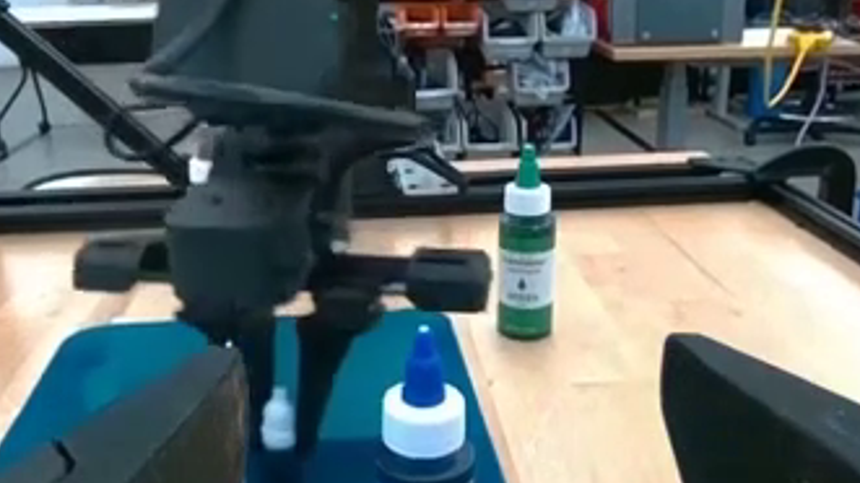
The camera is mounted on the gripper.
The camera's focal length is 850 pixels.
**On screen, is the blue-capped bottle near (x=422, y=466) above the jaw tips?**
No.

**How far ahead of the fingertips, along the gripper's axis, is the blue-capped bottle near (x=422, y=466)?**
13 cm forward.

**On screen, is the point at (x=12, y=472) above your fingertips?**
No.

